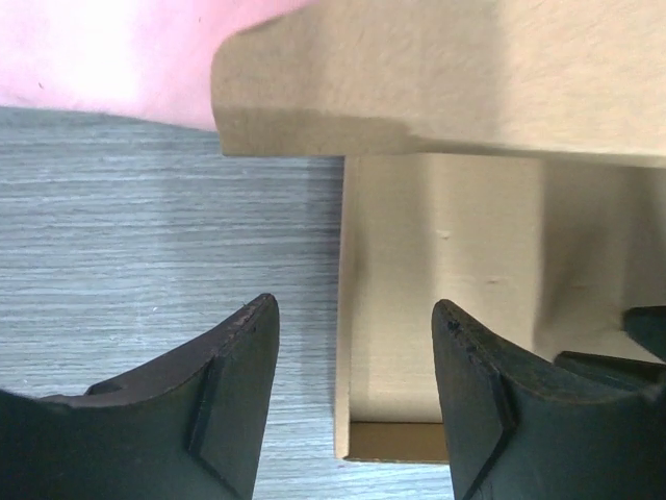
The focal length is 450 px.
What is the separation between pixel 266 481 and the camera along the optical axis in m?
0.21

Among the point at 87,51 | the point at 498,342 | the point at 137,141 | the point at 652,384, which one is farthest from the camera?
the point at 137,141

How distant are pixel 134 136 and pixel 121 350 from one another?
92mm

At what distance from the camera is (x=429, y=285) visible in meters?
0.20

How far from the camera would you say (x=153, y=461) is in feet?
0.20

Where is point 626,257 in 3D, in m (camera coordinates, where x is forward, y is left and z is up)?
(0.197, -0.135, -0.004)

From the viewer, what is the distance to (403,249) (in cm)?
19.7

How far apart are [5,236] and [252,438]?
155 mm

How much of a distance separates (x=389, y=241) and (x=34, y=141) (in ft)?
0.51

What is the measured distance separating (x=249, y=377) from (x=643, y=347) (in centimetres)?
18.4

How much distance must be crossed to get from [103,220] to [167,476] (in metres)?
0.16

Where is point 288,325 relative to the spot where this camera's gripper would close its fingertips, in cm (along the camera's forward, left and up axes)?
(5.1, 2.6, -1.5)

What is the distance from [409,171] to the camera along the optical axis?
19.3 centimetres

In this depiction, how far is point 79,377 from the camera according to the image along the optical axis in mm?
203

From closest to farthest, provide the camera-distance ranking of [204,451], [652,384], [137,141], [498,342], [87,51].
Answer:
[204,451], [498,342], [652,384], [87,51], [137,141]

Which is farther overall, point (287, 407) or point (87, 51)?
point (287, 407)

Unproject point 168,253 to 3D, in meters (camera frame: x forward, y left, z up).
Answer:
(0.197, 0.070, -0.002)

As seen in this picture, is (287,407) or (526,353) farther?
(287,407)

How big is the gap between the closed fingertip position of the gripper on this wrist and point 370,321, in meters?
0.05

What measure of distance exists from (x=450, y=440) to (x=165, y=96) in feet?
0.50

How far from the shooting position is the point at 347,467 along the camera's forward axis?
0.21 m

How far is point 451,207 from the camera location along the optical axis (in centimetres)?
19.5

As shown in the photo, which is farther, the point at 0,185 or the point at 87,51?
the point at 0,185

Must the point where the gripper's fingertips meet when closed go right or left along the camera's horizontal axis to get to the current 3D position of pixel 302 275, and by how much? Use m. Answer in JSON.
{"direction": "left", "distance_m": 0.020}

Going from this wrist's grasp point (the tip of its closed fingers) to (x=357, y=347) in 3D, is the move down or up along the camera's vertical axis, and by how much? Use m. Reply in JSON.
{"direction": "down", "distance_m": 0.025}

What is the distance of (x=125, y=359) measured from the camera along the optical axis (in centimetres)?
20.2

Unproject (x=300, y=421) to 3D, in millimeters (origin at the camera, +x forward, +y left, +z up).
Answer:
(205, 14, -78)
